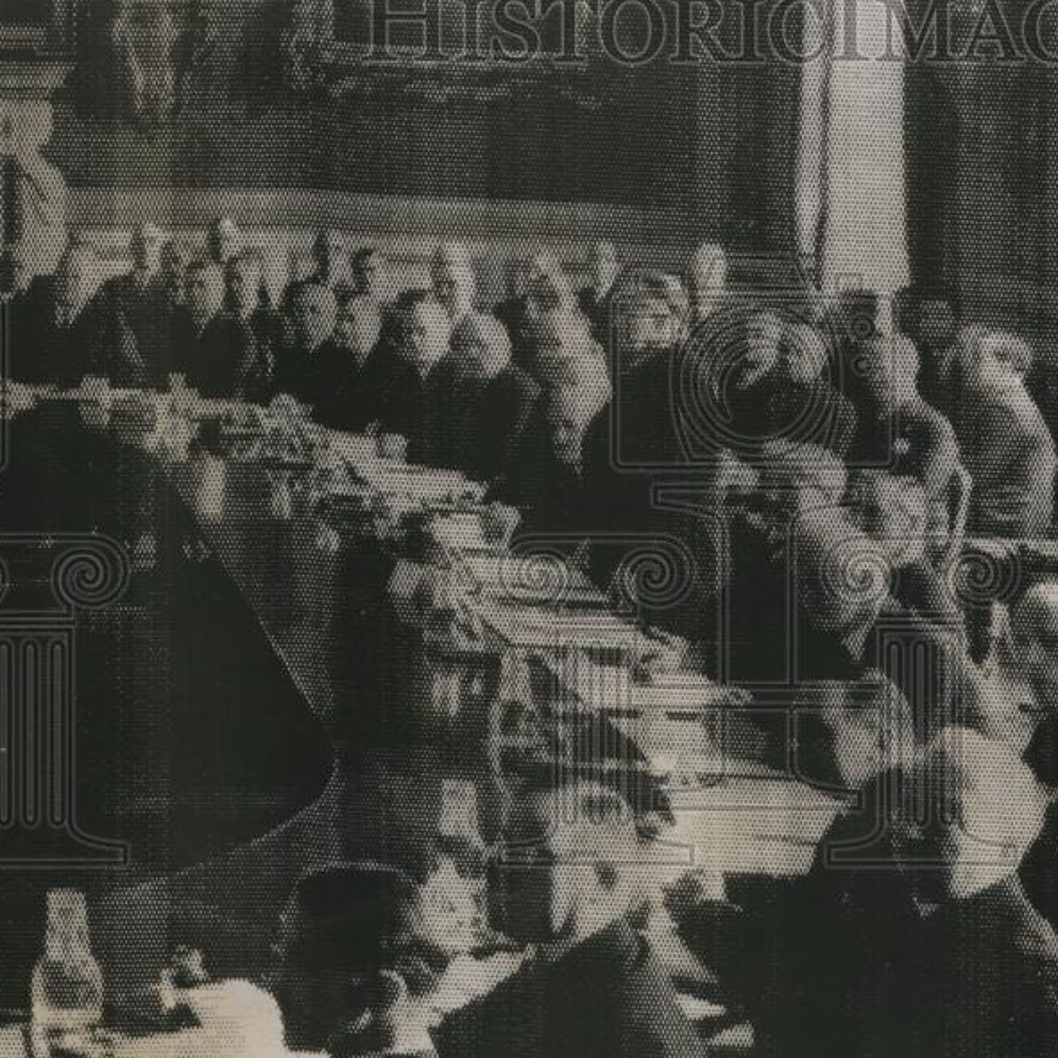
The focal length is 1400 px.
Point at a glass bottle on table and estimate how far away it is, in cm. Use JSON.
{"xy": [65, 980], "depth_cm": 206.8}
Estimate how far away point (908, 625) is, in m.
2.081
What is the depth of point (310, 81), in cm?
208.1
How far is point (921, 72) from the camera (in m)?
2.092
